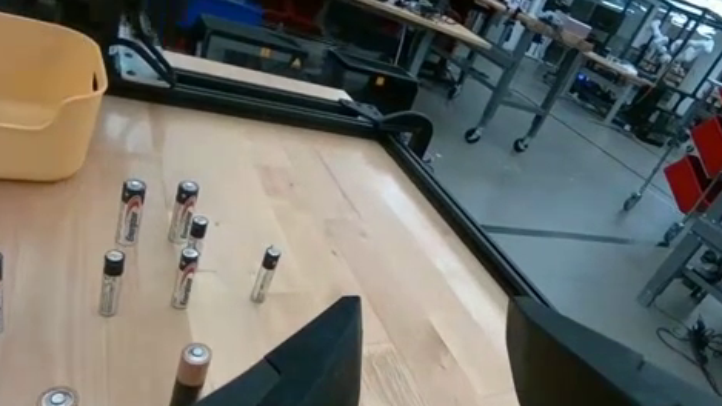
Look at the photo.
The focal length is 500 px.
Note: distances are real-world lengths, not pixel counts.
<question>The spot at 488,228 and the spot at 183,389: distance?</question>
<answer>~214.9 cm.</answer>
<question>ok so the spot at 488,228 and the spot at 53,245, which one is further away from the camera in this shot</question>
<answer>The spot at 488,228.</answer>
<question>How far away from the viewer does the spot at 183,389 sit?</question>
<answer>~23.3 cm.</answer>
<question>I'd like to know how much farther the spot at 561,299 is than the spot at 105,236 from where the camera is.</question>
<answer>~161.5 cm.</answer>
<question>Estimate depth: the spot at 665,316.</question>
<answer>~215.6 cm.</answer>
